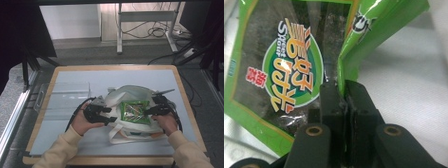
Q1. Estimate the camera's range to the packet at (288, 62).
A1. 11.0cm

Q2. How far is pixel (231, 97) from me, looking through this camera?
A2. 15.3cm

Q3. Is pixel (274, 124) in excess of 20cm from the lens? Yes or no?
A3. no

